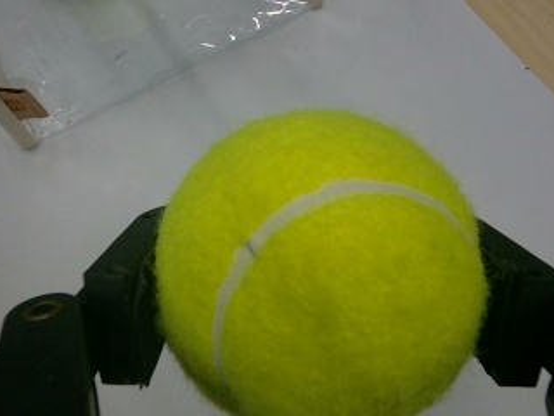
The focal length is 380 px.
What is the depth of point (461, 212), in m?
0.069
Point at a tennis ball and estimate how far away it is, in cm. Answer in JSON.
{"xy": [322, 286], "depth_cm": 5.5}
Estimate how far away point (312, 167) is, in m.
0.060
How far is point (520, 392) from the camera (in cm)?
22.4
